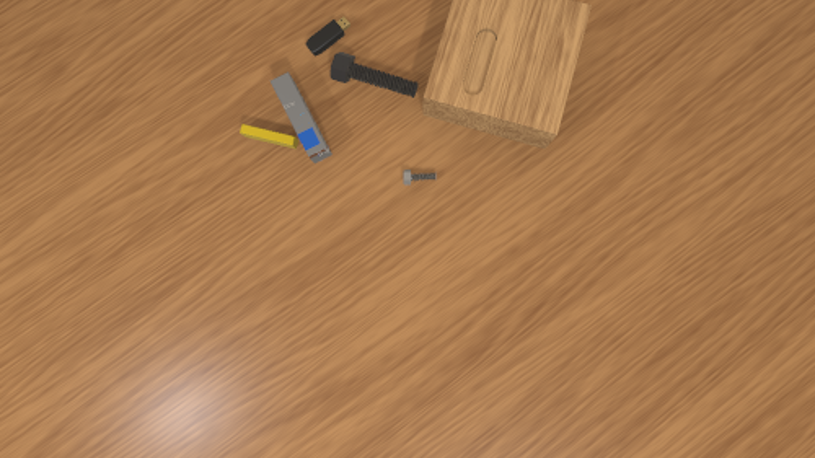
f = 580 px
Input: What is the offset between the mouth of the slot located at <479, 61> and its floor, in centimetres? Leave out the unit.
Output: 0.6
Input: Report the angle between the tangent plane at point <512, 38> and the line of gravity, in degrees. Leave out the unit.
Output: 90
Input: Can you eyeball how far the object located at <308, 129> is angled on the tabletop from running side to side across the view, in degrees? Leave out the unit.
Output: 62
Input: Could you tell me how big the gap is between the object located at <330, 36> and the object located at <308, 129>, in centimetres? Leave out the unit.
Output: 3.3
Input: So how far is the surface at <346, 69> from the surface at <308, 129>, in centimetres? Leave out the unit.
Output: 6.8
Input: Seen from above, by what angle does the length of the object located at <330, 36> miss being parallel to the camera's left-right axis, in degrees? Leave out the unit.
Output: 40
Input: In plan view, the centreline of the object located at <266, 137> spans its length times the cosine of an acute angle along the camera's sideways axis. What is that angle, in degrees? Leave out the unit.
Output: 14
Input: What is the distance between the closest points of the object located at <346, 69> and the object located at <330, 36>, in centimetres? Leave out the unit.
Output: 1.5
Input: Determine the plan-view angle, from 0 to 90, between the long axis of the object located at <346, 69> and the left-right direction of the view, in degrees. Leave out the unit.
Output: 18
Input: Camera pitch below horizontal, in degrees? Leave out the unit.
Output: 84
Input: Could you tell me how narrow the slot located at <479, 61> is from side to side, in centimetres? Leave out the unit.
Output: 1.9
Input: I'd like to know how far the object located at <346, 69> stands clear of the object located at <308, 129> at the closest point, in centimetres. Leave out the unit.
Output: 3.2
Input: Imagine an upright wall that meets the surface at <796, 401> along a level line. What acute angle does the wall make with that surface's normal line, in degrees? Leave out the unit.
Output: 0
